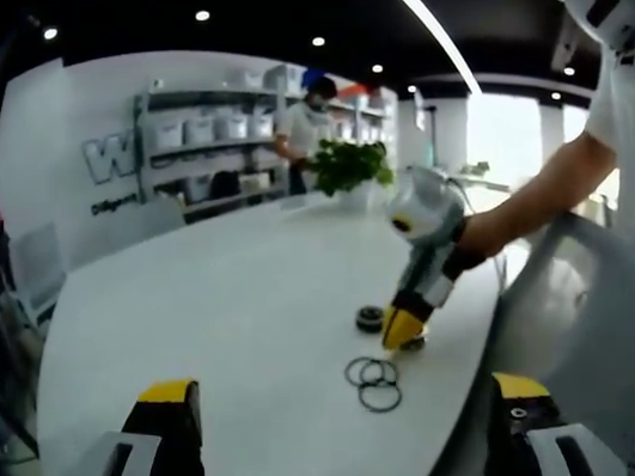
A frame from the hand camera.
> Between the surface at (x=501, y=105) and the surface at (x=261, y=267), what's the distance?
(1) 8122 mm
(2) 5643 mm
2
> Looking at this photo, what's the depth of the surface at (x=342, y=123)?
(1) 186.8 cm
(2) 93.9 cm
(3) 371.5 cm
3
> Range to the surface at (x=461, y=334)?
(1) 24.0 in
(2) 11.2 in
2
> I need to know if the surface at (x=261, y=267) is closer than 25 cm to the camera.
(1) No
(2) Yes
1
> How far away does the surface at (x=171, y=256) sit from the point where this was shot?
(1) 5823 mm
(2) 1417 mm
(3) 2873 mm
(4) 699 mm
4
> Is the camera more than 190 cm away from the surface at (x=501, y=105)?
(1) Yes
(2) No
1
